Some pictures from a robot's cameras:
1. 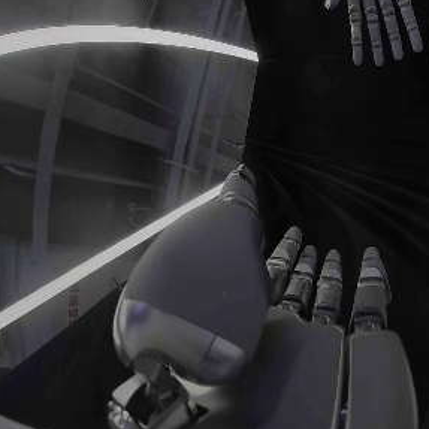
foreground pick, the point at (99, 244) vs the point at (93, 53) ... point at (93, 53)
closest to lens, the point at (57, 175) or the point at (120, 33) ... point at (120, 33)
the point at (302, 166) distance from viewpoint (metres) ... 1.14
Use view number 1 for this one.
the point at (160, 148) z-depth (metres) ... 2.37
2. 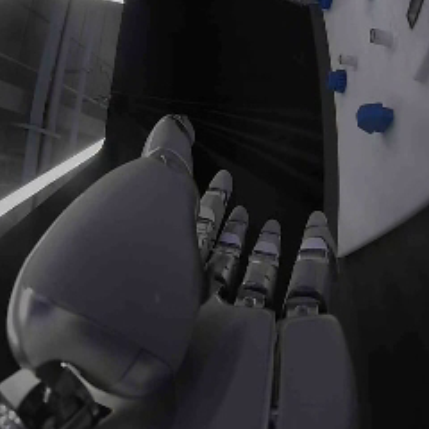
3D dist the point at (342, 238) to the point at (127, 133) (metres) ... 1.32
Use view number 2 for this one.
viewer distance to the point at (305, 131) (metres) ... 1.01
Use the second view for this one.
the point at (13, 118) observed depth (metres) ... 1.69
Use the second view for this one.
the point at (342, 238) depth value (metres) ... 0.22
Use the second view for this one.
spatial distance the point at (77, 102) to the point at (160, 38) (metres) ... 1.72
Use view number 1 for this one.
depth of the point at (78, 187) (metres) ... 1.77
